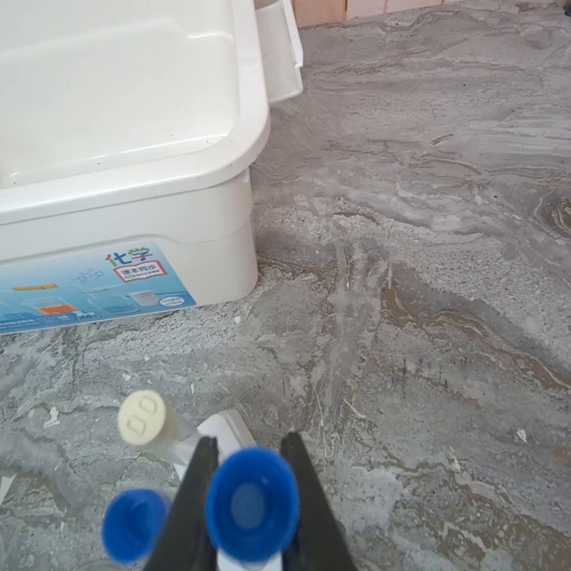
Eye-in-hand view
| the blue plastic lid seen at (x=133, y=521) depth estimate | 10.9 cm |
